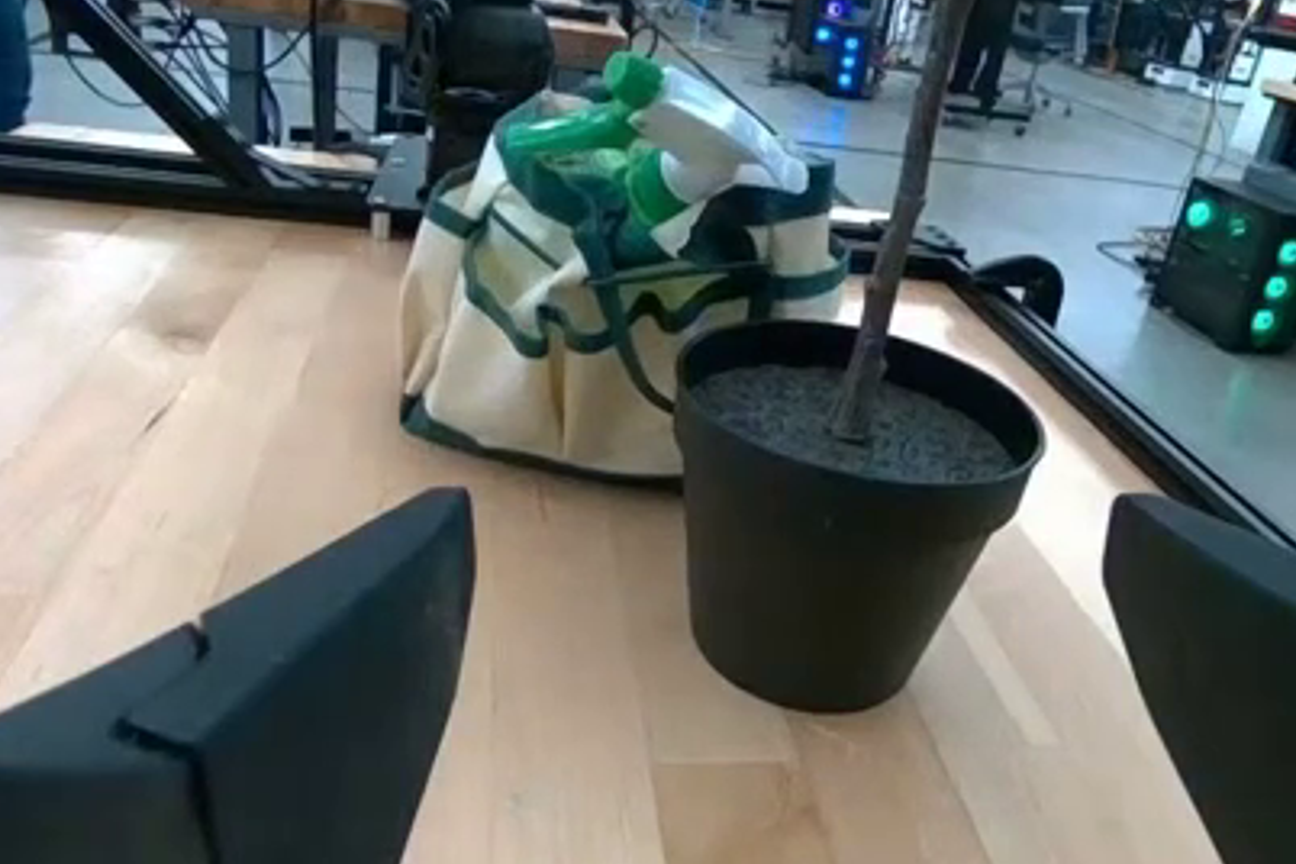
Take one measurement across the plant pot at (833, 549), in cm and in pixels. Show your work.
True span ≈ 9.9 cm
Opposite edges: (688, 515), (1010, 515)
Span in the image = 1010 - 688 = 322 px
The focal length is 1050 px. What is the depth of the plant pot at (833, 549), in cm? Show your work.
Depth = focal length · true span / span in the image = 1050 · 9.9 / 322 = 32.3 cm
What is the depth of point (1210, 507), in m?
0.492
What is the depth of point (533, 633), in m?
0.351
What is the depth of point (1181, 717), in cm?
9.4
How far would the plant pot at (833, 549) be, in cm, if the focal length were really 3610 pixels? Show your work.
Depth = focal length · true span / span in the image = 3610 · 9.9 / 322 = 111.0 cm
